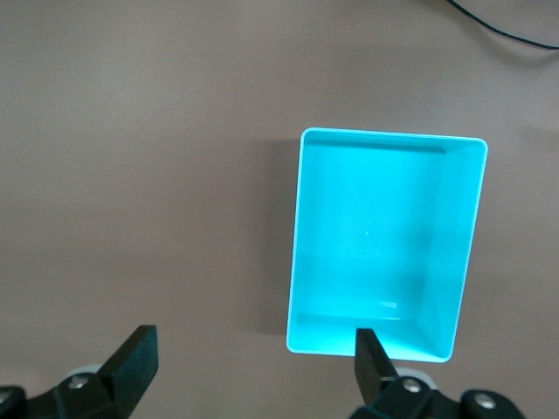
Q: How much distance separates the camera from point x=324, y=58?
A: 51.1 cm
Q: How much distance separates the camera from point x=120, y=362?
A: 11.7 cm
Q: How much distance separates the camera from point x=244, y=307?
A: 58.7 cm
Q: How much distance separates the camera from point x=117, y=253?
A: 57.5 cm
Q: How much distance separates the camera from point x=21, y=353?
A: 61.5 cm
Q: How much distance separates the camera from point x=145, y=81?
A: 52.3 cm
